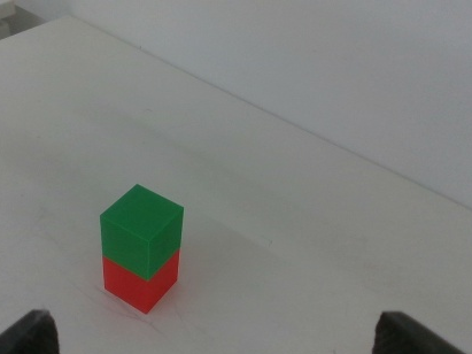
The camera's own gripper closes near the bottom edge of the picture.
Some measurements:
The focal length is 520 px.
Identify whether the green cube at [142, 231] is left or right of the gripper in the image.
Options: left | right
left
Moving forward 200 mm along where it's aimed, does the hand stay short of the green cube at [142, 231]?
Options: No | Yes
Yes
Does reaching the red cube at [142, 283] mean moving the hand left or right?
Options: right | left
left
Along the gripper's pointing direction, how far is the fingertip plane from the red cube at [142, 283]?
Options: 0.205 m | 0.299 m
0.299 m
